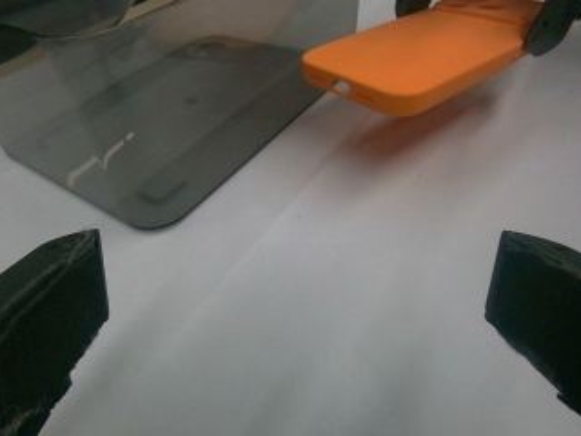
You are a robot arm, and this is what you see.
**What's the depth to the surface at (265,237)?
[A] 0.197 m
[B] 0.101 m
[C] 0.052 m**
A

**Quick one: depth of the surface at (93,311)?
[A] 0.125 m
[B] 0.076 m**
B

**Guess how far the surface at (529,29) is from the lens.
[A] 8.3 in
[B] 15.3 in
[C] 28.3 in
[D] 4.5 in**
A

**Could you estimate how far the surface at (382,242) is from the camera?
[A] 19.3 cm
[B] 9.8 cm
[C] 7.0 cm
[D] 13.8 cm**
A

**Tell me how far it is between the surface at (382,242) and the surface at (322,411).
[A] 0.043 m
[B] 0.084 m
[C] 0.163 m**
B

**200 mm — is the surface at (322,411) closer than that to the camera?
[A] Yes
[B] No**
A

